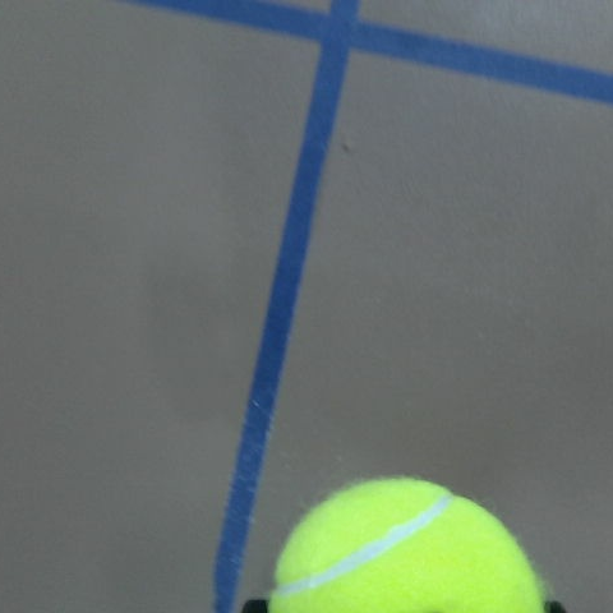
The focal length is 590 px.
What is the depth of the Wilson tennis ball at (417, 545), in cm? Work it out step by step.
Real size ~ 5.5 cm
Opposite edges: (286, 545), (517, 545)
Apparent size = 517 - 286 = 231 px
Distance from the camera = focal length * real size / apparent size = 590 * 5.5 / 231 = 14.0 cm
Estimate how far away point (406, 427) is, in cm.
21.9
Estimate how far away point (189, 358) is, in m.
0.22
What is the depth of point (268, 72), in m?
0.21
